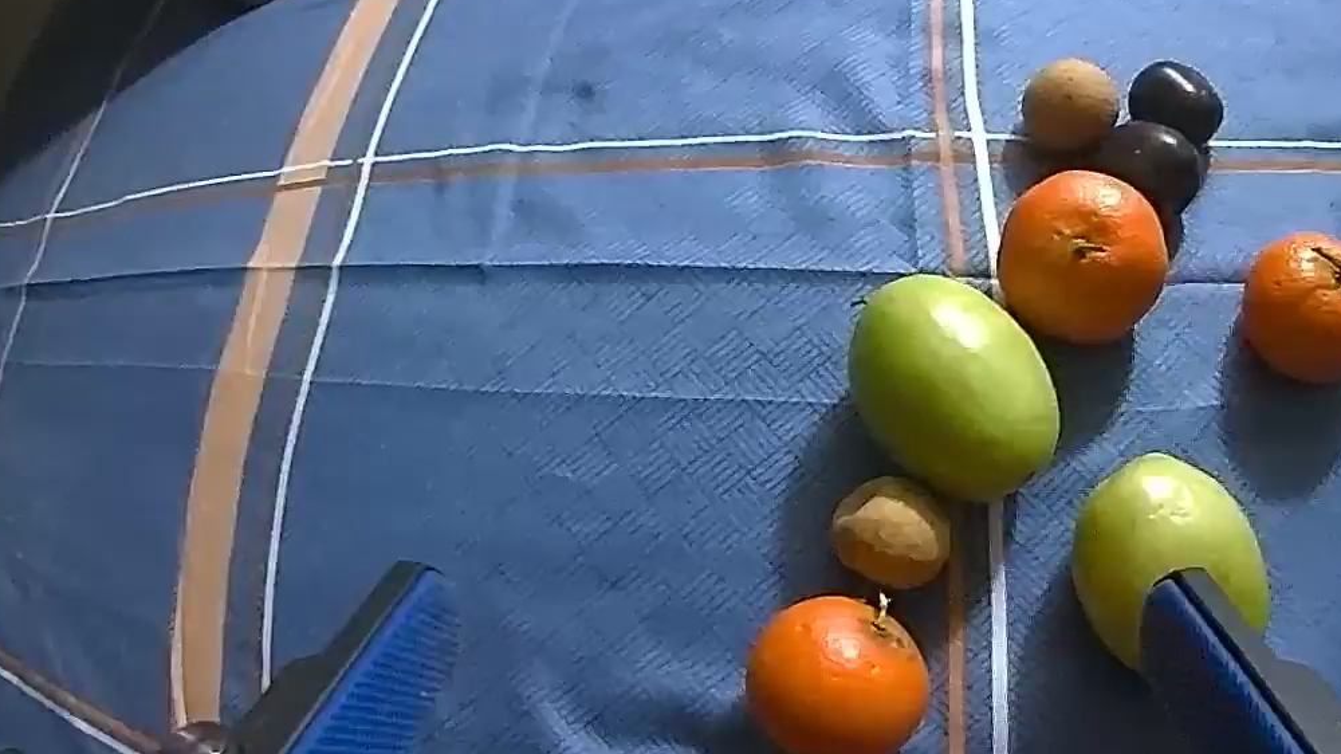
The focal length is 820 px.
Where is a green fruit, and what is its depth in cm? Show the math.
Pixel: (952, 389)
Endpoints: (866, 302), (1036, 471)
Span in the image = sqrt((1036 - 866)**2 + (471 - 302)**2) = 240 px
Physical span ~ 5.0 cm
Depth = focal length * physical span / span in the image = 820 * 5.0 / 240 = 17.1 cm
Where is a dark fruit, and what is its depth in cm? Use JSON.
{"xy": [1168, 93], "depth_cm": 19.6}
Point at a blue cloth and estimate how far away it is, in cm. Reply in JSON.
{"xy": [684, 81], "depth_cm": 24.3}
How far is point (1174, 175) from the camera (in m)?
0.187
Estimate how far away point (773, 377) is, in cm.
20.1
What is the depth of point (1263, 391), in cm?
17.9
